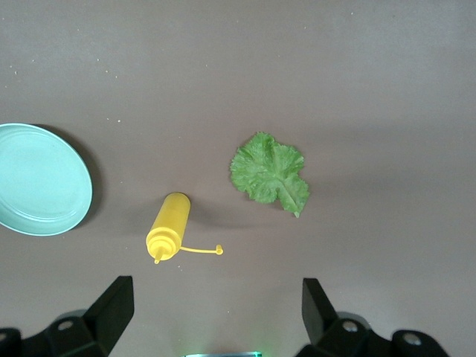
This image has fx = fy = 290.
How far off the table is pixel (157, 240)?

15 cm.

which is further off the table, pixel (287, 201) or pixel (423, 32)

Pixel (287, 201).

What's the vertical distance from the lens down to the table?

48 cm.

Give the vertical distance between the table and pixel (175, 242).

14 cm.

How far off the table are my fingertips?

35 cm.

